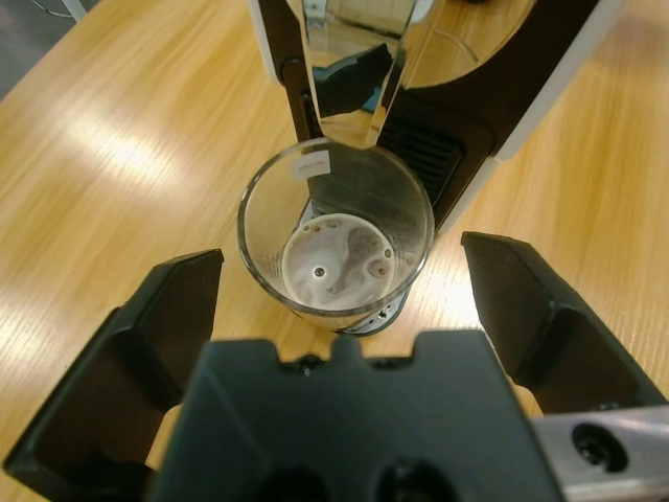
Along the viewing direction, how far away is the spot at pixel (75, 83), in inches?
11 inches.

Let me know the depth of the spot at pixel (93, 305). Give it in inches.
8 inches.

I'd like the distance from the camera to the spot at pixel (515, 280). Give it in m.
0.09 meters.

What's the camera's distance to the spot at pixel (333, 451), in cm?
4 centimeters.

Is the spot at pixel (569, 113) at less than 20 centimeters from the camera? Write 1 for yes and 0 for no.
0

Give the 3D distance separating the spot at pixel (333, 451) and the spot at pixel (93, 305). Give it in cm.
24 centimeters.

